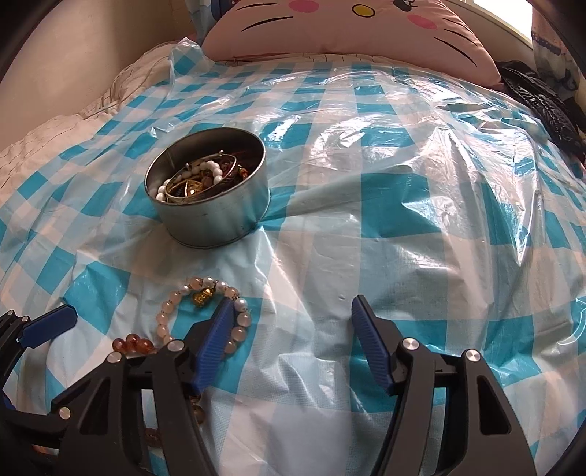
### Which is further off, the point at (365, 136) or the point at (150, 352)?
The point at (365, 136).

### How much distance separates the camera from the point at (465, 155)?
15.6 cm.

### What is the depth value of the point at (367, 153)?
19.0 cm.

